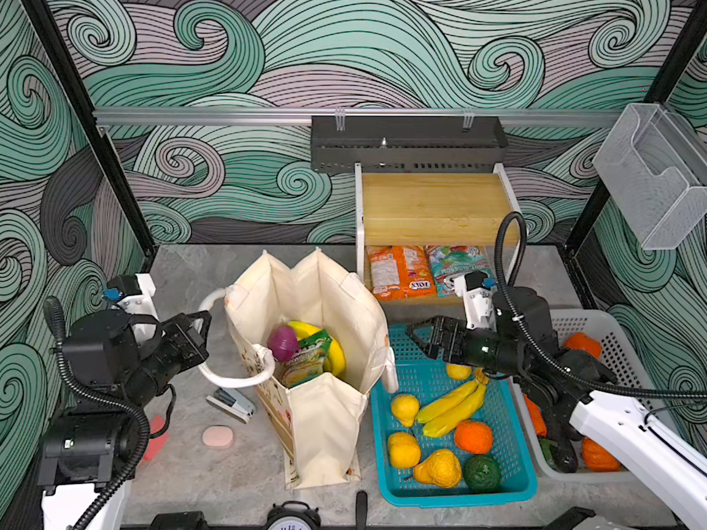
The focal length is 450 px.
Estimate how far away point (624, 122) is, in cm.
92.2
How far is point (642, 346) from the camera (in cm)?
100.5
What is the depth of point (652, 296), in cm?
97.6
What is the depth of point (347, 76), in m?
0.901
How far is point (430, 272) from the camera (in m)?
0.930
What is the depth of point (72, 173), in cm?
93.9
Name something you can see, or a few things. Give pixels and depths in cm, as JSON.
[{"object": "yellow orange bottom", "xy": [405, 452], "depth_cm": 82.0}, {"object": "yellow pear front", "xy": [441, 467], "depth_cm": 79.3}, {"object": "green avocado", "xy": [481, 471], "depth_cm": 79.7}, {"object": "yellow lemon", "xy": [405, 408], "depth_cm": 88.4}, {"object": "orange Fox's candy bag", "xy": [397, 272], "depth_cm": 93.0}, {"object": "orange tangerine", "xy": [472, 436], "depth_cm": 83.3}]
